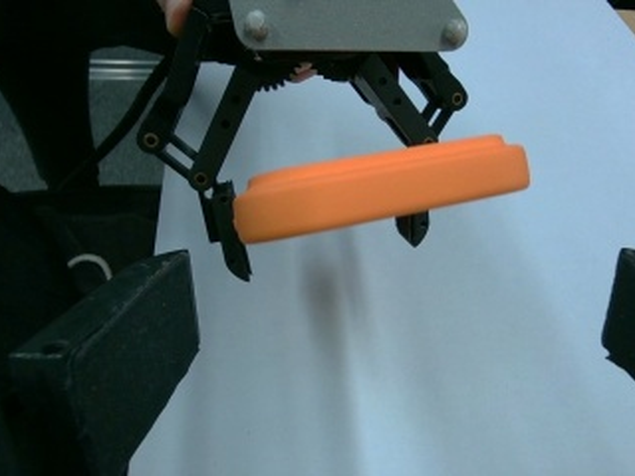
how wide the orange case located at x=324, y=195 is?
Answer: Around 1.5 cm
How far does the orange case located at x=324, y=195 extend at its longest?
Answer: Around 7.2 cm
